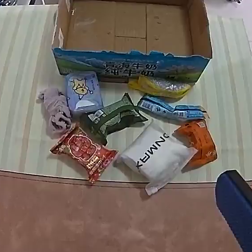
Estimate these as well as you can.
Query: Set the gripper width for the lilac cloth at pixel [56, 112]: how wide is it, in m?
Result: 0.059 meters
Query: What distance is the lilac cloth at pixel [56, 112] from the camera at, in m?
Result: 0.590 meters
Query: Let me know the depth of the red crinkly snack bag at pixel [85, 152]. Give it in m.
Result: 0.552 meters
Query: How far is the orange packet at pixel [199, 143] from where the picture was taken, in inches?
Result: 21.7 inches
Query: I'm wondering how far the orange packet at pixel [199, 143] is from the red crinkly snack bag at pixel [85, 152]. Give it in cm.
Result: 24.1 centimeters
